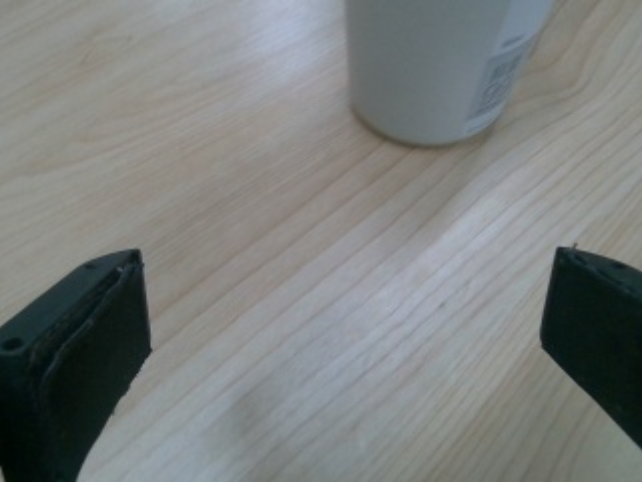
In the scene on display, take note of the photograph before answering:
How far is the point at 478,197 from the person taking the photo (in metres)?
0.178

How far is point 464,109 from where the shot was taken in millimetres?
168

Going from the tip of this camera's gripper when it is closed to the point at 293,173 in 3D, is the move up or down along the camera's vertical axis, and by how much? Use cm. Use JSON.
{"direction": "up", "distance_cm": 3.6}

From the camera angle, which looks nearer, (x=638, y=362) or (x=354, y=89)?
(x=638, y=362)

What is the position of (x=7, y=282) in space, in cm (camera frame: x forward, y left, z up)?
(16.8, 12.7, -1.7)

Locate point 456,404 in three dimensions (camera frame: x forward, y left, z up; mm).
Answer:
(141, -43, -52)

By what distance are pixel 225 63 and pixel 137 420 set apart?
6.81 inches

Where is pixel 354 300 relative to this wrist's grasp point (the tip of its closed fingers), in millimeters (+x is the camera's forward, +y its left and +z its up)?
(46, -9, -14)

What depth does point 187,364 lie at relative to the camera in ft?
0.493

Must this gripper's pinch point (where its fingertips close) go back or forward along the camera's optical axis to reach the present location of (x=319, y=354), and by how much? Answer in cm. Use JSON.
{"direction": "forward", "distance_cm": 3.7}

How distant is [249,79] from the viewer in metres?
0.217

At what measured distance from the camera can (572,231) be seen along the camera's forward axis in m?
0.169

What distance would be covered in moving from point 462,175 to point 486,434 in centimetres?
9.9

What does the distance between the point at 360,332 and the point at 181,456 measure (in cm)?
7.1

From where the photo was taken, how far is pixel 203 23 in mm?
240

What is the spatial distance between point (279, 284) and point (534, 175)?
0.112 meters

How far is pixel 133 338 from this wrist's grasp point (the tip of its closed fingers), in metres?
0.052

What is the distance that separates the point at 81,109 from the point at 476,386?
0.217 meters

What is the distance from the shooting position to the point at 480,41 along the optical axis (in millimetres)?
140

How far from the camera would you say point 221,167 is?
0.191 m

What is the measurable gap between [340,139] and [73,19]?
7.29 inches

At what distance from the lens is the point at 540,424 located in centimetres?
13.7

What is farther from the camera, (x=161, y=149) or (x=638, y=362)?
(x=161, y=149)

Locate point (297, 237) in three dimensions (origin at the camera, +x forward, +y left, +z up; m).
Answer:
(0.173, 0.009, 0.001)

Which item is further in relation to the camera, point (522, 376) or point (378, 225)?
point (378, 225)

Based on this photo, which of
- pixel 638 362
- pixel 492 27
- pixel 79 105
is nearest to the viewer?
pixel 638 362

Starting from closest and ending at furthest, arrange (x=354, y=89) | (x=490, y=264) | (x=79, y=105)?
(x=490, y=264)
(x=354, y=89)
(x=79, y=105)
